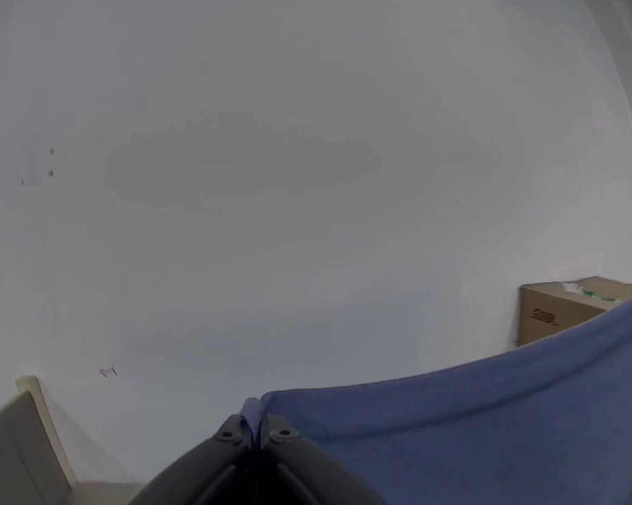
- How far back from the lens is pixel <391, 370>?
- 0.809 meters.
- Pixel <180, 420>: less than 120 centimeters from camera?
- Yes.
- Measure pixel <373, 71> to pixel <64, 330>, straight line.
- 1.084 meters.
